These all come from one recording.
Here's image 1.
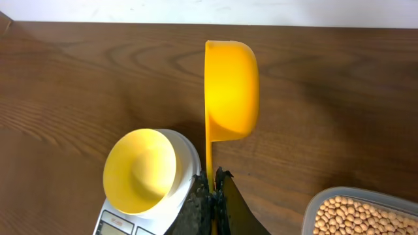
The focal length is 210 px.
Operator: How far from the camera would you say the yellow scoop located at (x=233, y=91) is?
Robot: 10.7 cm from the camera.
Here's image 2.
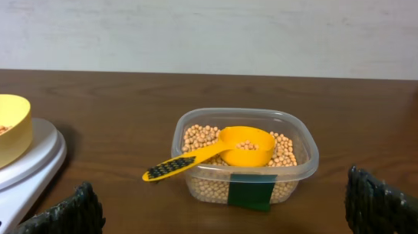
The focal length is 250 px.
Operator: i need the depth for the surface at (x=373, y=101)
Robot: Looks like 52.2 cm.
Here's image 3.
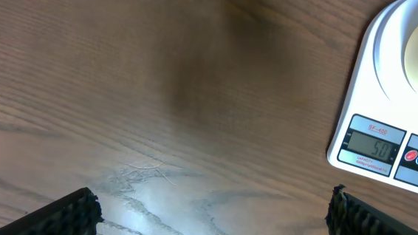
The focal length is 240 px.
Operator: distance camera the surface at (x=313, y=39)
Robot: Around 27.6 cm.
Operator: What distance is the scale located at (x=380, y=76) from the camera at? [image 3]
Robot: I'd say 25.1 cm.
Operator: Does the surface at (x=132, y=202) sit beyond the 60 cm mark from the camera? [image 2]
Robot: No
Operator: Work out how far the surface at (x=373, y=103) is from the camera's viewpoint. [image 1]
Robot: It's 32.1 cm away.
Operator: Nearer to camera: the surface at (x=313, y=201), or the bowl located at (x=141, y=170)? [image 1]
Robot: The surface at (x=313, y=201) is nearer.
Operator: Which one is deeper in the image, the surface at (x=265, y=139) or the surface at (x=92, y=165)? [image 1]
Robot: The surface at (x=92, y=165) is further away.
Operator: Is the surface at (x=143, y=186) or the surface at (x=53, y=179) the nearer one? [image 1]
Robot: That would be the surface at (x=143, y=186).
